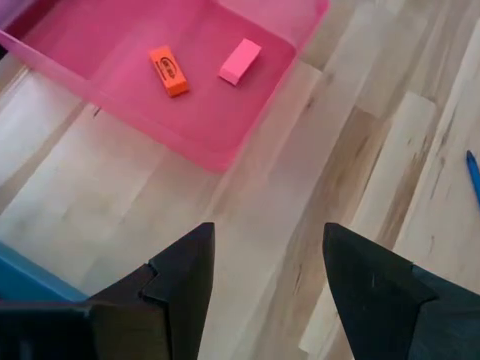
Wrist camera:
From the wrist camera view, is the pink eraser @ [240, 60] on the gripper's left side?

Yes

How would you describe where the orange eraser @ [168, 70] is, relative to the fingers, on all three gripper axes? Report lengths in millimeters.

It's 85 millimetres to the left, 51 millimetres up and 235 millimetres forward.

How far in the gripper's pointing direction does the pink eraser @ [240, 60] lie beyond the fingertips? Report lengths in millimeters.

Close to 251 millimetres.

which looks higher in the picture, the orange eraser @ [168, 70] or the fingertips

In the picture, the orange eraser @ [168, 70] appears higher than the fingertips.

